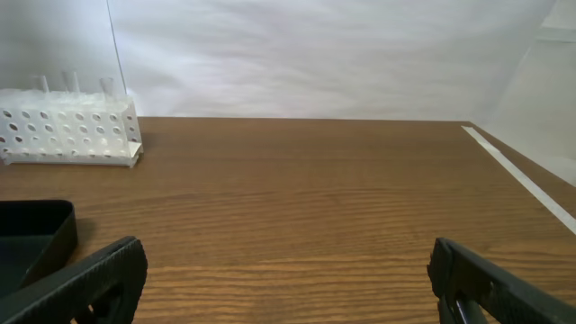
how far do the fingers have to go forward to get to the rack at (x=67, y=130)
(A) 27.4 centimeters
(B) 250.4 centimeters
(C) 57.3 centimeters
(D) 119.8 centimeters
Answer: (A)
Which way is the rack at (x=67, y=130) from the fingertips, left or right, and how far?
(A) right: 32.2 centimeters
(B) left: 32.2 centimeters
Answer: (B)
